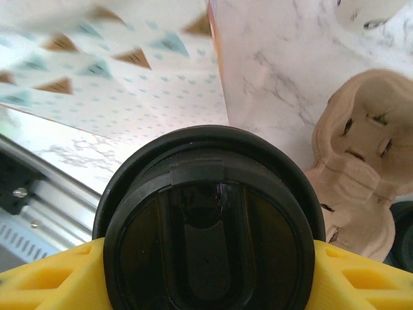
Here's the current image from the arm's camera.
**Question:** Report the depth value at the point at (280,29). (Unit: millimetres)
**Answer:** 330

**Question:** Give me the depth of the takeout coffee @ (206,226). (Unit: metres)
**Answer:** 0.080

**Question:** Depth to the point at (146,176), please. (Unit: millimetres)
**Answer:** 81

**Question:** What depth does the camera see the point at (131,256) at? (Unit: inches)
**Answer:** 3.1

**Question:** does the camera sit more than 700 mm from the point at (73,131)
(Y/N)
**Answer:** N

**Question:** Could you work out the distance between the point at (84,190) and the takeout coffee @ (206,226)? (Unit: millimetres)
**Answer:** 322

